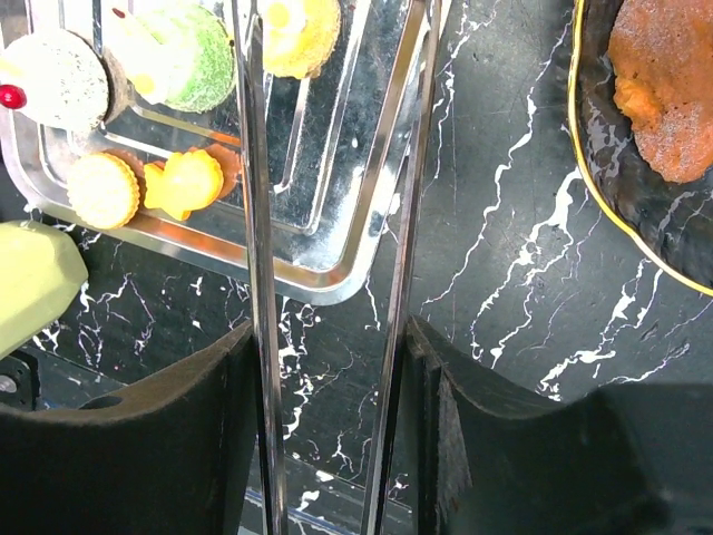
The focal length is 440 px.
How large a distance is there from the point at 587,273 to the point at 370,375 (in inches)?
6.29

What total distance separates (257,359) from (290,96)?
17.6cm

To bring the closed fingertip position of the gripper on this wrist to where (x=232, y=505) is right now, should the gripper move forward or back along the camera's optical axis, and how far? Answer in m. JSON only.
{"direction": "back", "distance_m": 0.051}

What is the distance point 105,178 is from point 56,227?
0.083m

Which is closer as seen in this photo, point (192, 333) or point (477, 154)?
point (477, 154)

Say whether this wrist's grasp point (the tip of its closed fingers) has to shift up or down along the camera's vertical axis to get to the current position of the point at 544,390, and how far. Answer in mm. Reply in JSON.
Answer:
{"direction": "down", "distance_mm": 64}

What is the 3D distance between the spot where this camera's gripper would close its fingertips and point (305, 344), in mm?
178

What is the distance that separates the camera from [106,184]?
0.278m

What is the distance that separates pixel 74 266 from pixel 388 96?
0.251 metres

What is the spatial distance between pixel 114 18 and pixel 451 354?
27.4 centimetres

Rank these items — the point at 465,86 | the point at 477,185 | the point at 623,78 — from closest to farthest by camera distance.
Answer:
the point at 623,78, the point at 465,86, the point at 477,185

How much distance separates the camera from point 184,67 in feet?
0.717

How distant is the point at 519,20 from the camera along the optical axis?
21.0cm

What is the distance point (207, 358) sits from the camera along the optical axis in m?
0.098

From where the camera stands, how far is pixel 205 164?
25.7 centimetres

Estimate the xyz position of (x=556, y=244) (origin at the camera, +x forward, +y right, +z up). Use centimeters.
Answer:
(25.2, 11.5, 1.6)

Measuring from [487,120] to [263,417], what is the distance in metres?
0.187

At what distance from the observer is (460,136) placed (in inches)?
9.35

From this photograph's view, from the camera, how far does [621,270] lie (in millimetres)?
250

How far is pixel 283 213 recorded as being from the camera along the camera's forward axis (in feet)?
0.915

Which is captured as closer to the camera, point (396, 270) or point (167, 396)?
point (167, 396)

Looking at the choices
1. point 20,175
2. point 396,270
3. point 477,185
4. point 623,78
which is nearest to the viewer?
point 623,78

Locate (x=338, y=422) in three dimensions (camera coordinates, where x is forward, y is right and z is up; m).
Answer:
(0.348, -0.015, -0.120)

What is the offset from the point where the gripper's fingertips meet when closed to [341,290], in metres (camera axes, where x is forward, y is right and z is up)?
(0.136, -0.002, 0.005)

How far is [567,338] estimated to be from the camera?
0.275m

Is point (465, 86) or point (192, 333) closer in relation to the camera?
point (465, 86)

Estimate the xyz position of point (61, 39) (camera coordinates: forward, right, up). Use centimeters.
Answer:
(24.5, -16.7, 13.1)
